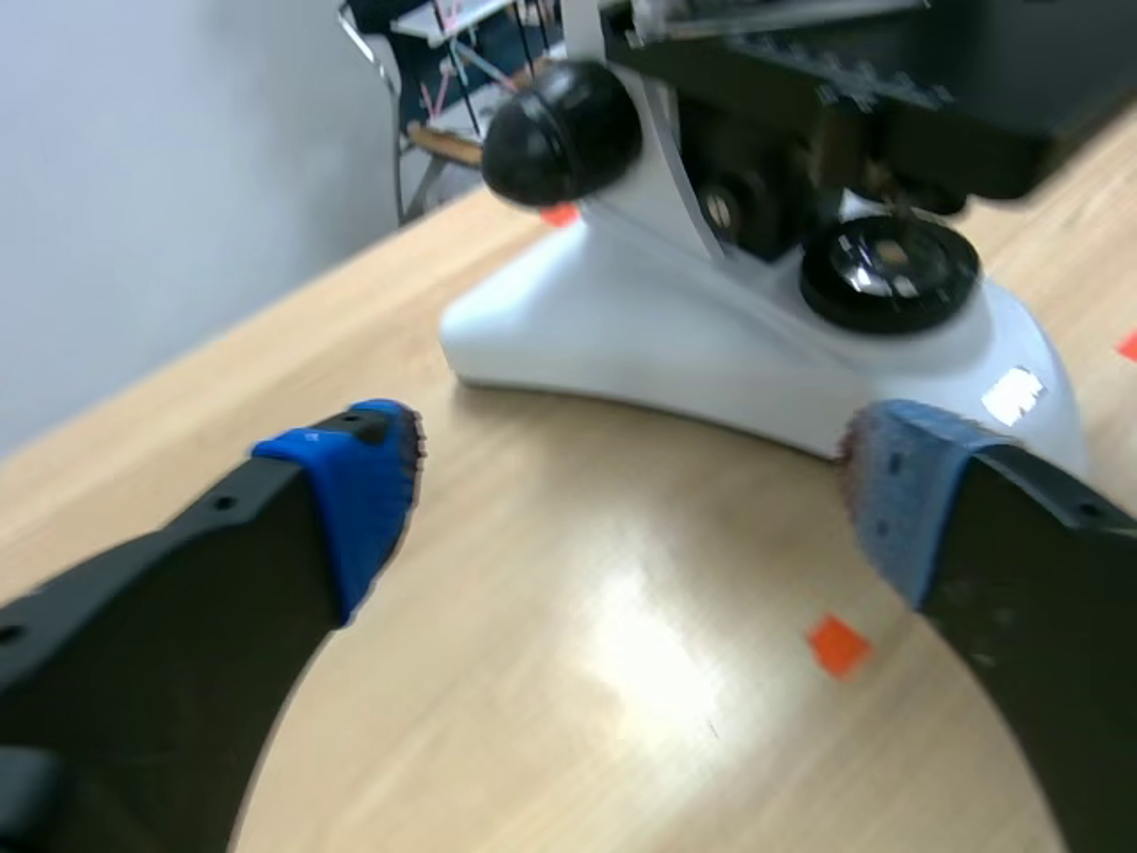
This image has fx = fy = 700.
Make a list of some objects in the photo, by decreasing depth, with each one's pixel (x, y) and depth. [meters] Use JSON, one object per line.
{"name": "orange square sticker", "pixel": [562, 215], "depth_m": 0.473}
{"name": "white microscope", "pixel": [759, 244], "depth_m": 0.282}
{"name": "orange square sticker", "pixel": [837, 647], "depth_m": 0.264}

